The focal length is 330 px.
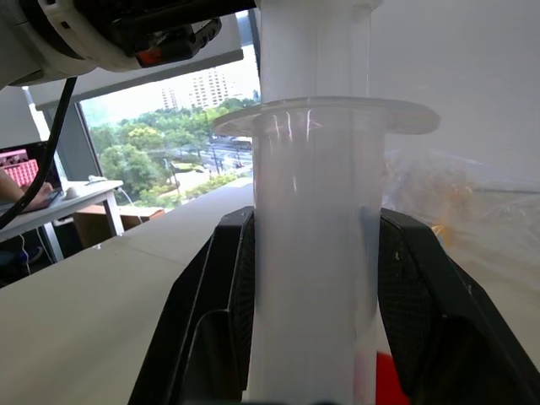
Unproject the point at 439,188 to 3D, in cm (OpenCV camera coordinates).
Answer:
(23.8, -1.8, 45.3)

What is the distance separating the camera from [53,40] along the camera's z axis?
153 mm

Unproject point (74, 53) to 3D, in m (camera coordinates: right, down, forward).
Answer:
(-0.090, -0.070, 0.158)

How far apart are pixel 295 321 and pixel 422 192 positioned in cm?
42.1

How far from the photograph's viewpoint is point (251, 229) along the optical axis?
0.288ft

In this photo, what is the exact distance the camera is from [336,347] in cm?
8.2

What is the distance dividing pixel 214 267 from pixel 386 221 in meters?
0.044

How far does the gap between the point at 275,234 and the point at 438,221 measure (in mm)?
386

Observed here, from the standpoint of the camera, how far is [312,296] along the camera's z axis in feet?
0.271

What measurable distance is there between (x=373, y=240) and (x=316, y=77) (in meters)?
0.045

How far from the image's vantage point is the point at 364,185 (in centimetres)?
8.3

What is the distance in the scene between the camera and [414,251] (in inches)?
2.67

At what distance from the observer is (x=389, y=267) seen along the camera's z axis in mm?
79

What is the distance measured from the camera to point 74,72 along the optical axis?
176mm

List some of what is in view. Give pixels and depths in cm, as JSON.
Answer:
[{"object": "syringe", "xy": [312, 253], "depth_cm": 8.3}]

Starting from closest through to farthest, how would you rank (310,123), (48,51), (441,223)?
(310,123) < (48,51) < (441,223)

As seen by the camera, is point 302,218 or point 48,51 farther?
point 48,51

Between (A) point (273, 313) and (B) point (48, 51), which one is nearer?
(A) point (273, 313)
